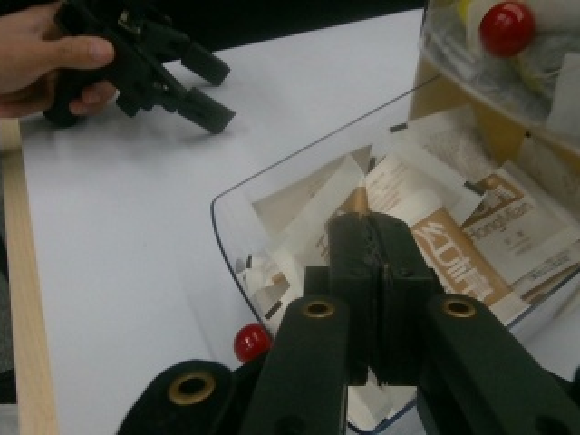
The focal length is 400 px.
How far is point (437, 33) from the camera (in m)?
0.172
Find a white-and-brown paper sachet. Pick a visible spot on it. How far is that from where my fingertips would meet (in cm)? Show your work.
Where the fingertips would meet: at (358, 240), depth ~ 11.2 cm
White-and-brown paper sachet: at (521, 229), depth ~ 17.3 cm
Ahead = object depth - fingertip depth = 17.3 - 11.2 = 6.1 cm
Right of the fingertips ~ 7.6 cm
Down from the fingertips ~ -0.1 cm
Total distance = sqrt(ahead**2 + right**2 + down**2) = sqrt(6.1**2 + 7.6**2 + (-0.1)**2) = 9.7 cm
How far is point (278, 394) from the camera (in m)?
0.052
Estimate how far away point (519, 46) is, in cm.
12.9
